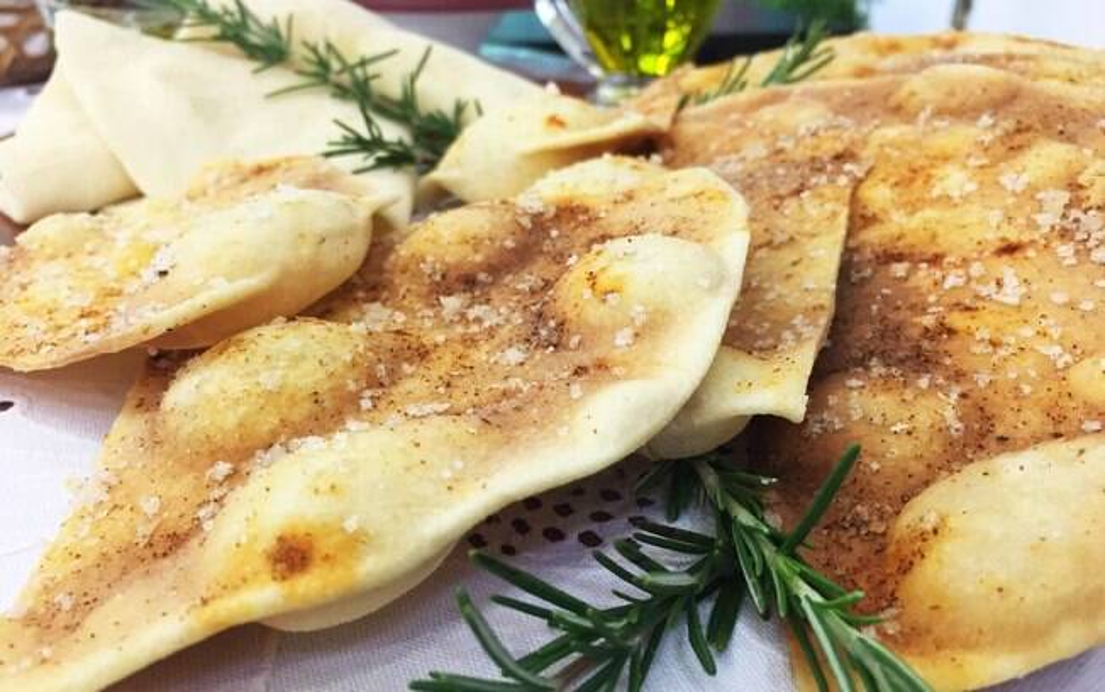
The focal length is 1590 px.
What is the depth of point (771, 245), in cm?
42.3
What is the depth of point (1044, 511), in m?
0.354
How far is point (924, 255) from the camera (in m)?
0.419
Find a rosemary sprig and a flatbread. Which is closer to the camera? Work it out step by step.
Rosemary sprig: pixel (382, 106), depth ≈ 56.1 cm
Flatbread: pixel (787, 241), depth ≈ 42.2 cm
Compare the depths: 42.2 < 56.1
Closer to the camera: flatbread
